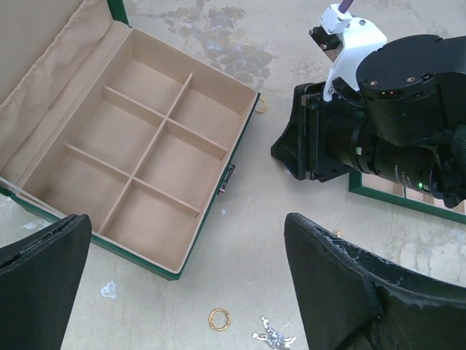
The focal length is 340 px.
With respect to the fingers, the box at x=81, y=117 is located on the left.
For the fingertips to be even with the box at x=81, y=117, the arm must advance twenty centimetres.
